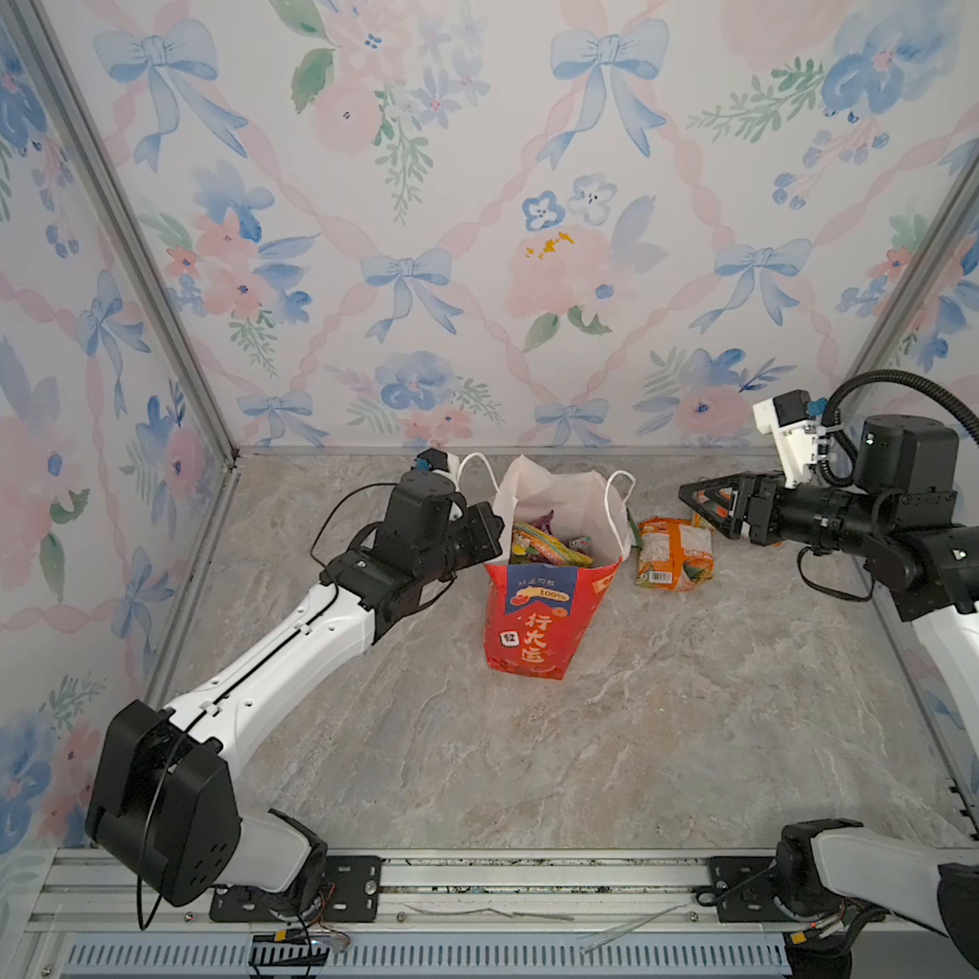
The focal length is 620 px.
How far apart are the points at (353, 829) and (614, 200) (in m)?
0.945
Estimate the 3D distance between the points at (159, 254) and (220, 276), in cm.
8.8
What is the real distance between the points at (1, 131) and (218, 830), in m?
0.789
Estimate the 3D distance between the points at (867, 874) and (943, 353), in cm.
76.7
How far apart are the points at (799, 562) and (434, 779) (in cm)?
54.7
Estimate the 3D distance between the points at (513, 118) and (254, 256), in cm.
43.8
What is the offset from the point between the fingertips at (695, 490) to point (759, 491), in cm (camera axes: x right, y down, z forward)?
2.7, 0.5, -9.8
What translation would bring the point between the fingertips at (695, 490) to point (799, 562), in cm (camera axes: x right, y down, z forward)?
7.4, 7.3, -7.9
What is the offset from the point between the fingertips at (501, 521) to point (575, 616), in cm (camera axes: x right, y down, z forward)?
9.6, 12.3, -1.2
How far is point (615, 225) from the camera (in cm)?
93.3
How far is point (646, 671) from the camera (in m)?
0.943
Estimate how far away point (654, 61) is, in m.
0.779
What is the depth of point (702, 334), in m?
1.074
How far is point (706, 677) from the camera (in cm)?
93.5
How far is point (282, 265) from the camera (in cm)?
97.2
